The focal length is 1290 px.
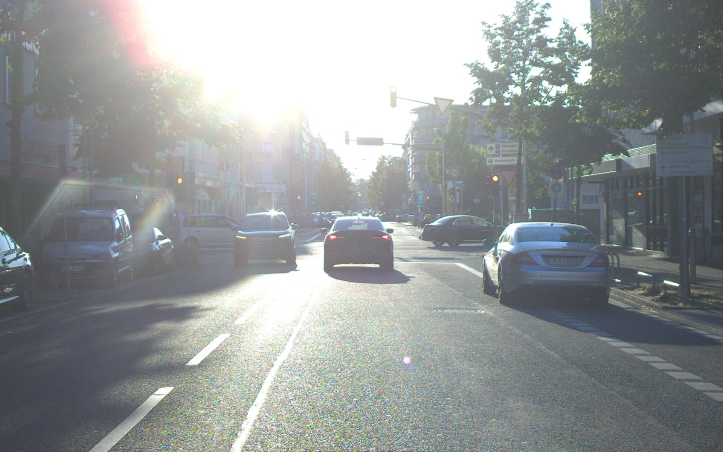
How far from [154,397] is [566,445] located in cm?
357

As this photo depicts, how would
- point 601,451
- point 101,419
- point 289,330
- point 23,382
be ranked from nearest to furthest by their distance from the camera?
1. point 601,451
2. point 101,419
3. point 23,382
4. point 289,330

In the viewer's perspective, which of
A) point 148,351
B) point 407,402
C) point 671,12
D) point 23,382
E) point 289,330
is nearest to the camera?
point 407,402

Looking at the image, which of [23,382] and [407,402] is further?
[23,382]

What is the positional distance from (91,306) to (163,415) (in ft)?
38.8

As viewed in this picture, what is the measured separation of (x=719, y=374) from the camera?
12432mm

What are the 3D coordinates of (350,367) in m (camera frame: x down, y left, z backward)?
(1.36, 0.08, -12.12)

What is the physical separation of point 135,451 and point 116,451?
152 mm

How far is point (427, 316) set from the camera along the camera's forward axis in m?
18.3

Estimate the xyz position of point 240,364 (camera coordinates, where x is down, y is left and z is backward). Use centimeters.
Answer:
(135, 113, -1228)

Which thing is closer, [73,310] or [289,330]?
[289,330]

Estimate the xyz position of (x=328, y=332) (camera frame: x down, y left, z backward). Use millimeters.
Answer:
(1322, 371, -15421)

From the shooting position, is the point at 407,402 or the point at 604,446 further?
the point at 407,402

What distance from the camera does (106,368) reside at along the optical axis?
1249 centimetres

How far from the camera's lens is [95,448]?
8.24 m

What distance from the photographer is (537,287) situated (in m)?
21.0

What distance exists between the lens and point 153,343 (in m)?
14.5

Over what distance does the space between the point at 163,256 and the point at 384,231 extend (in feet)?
19.0

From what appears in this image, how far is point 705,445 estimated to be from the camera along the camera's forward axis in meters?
8.49

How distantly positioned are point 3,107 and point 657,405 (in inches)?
1096

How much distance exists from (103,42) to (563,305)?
32.6 feet

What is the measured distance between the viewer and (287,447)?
8.21 meters

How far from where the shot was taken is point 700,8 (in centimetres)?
2291
